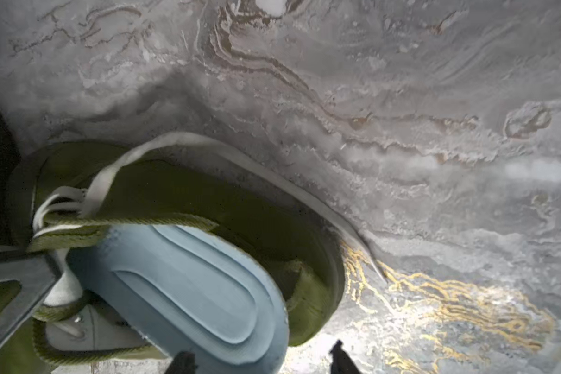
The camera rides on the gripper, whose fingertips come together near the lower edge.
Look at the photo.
[request] How far do the fingertips need to slide left or right to match up with the insole? In centimeters, please. Just the number. Use signs: + is right.
[reply] -4.4
[request] Moving forward 2.8 cm along where it's aimed, does the hand stay short of the insole? Write 1 for yes and 0 for no.
[reply] 1
